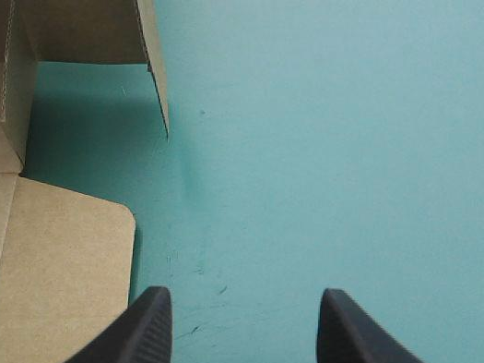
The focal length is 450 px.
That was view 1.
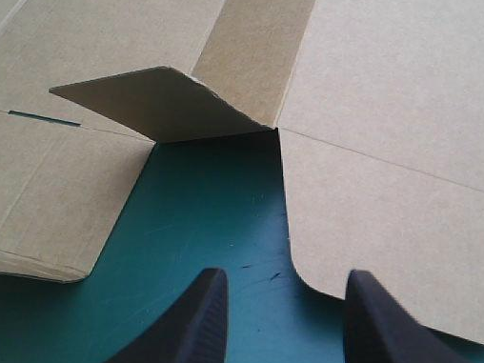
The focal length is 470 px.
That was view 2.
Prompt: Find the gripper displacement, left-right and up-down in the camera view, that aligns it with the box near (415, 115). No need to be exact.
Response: right by 0.09 meters and up by 0.00 meters

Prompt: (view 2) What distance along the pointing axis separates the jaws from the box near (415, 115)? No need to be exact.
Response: approx. 0.21 meters

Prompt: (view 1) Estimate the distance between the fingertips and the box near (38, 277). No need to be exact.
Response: approx. 0.25 meters

